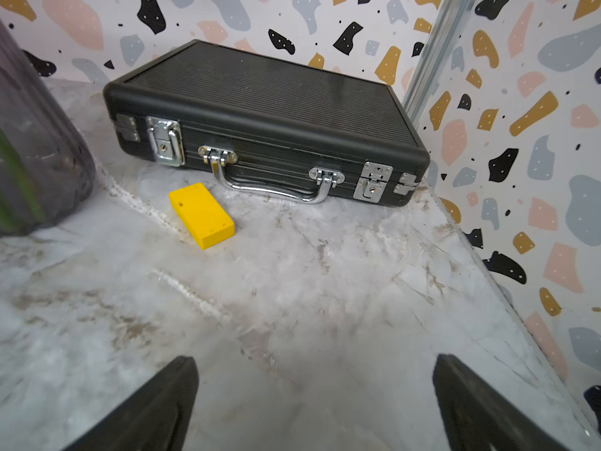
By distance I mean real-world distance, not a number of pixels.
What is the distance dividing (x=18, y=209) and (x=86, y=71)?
303 millimetres

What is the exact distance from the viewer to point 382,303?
8.08 inches

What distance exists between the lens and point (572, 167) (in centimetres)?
24.0

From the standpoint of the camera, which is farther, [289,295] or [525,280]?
[525,280]

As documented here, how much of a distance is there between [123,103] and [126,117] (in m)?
0.011

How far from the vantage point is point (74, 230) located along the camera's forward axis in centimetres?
20.3

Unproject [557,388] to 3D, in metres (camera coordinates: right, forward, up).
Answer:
(0.197, 0.181, -0.116)

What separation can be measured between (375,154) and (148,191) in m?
0.212

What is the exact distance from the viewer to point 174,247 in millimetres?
209

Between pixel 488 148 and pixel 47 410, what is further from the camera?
pixel 488 148

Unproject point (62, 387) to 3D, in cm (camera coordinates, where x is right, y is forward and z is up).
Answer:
(-12.6, 14.4, -8.0)

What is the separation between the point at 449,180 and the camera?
39.4cm

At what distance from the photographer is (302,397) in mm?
155

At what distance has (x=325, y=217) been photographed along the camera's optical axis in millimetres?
260

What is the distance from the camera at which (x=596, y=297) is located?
220 mm

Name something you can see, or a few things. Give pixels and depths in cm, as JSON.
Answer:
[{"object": "yellow block", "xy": [201, 214], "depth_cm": 21.6}, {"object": "purple vase", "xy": [20, 157], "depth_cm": 16.6}]

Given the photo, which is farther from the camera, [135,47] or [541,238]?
[135,47]

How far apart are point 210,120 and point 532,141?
35.1 cm
